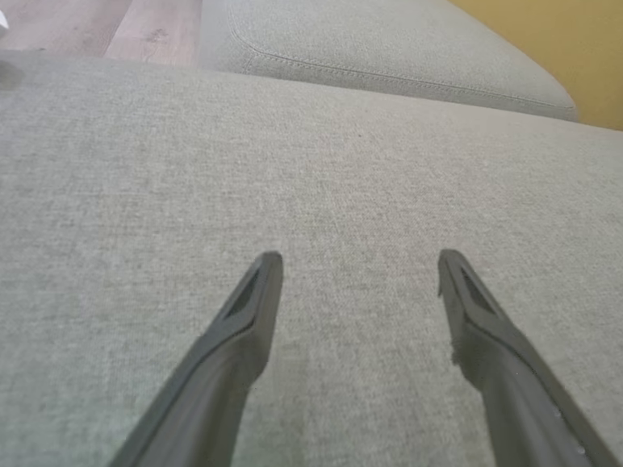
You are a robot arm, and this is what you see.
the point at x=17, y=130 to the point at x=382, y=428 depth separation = 7.0 cm.
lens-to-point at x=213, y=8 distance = 62.0 cm.
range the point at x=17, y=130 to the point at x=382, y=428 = 17.9 cm.
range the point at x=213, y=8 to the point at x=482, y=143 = 54.0 cm.
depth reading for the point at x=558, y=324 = 13.4 cm.
